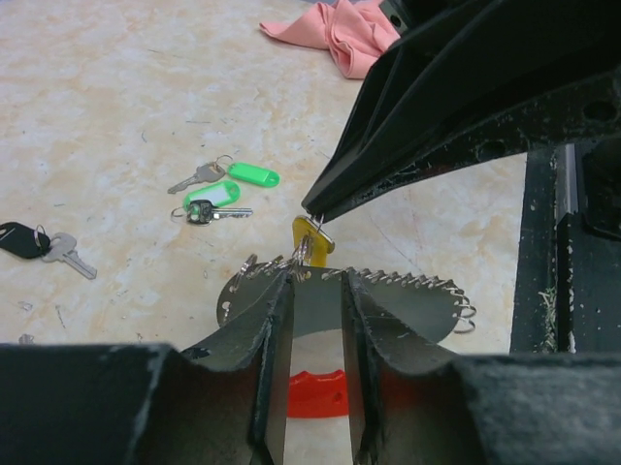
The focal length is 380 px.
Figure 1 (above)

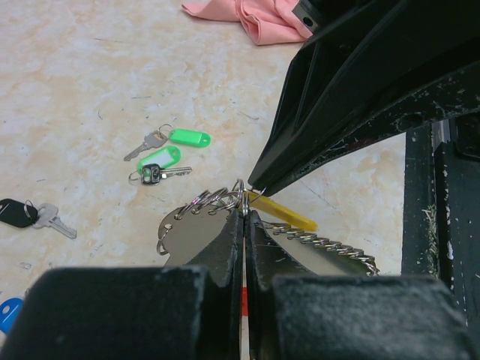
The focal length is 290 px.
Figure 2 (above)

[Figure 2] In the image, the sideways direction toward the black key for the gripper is left.
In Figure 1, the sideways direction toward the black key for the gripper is left.
